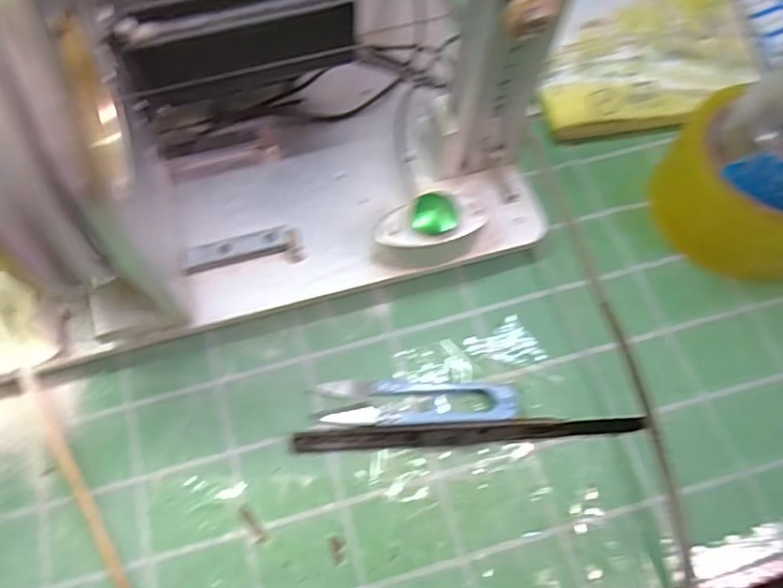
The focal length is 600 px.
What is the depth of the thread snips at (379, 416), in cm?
30.8
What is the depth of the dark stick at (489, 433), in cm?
29.8
